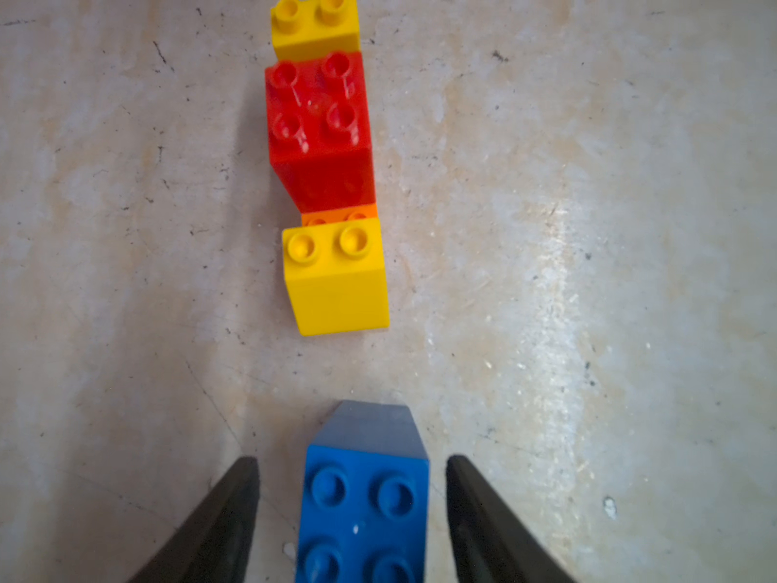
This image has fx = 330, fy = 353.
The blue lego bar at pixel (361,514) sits two centimetres from the gripper's fingertips.
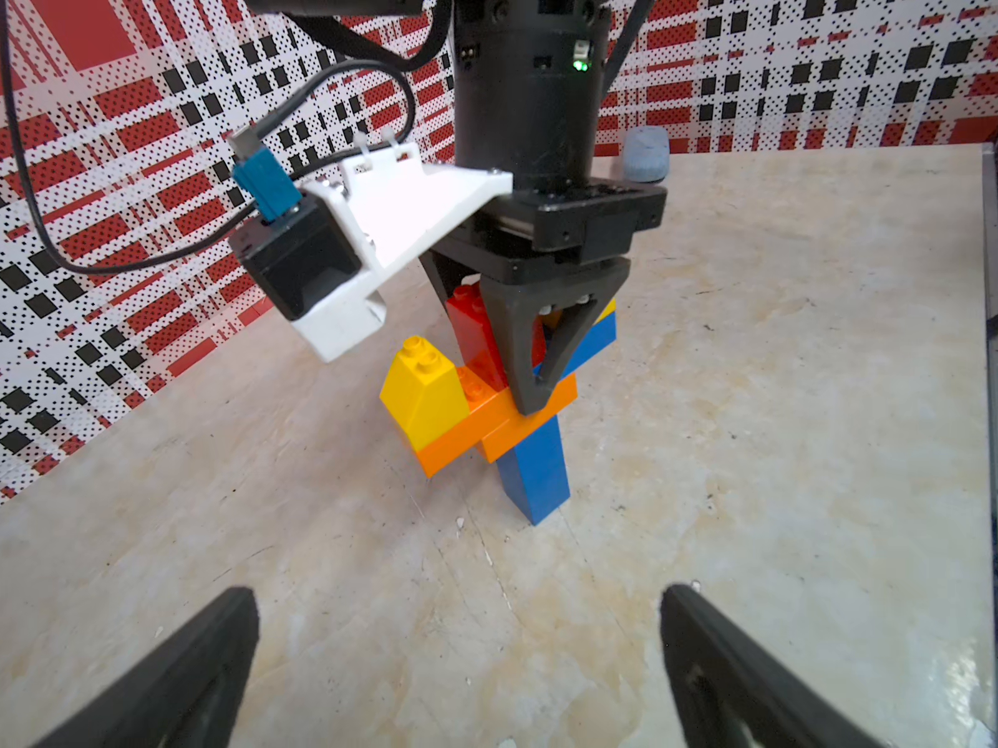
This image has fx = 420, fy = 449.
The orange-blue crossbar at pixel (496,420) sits eleven centimetres from the gripper's fingertips.
